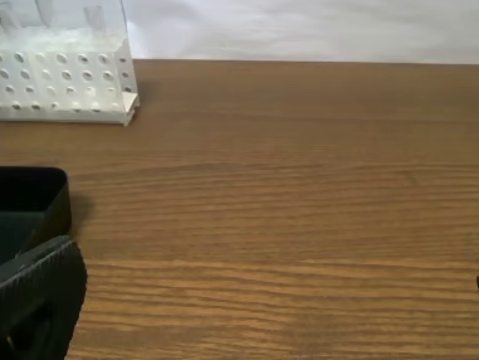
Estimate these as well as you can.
is the perforated white block at pixel (47,81) more right than the gripper fingers
Reply YES or NO.
NO
How far must I push the gripper forward so the fingertips line up with the perforated white block at pixel (47,81)?
31.5 cm
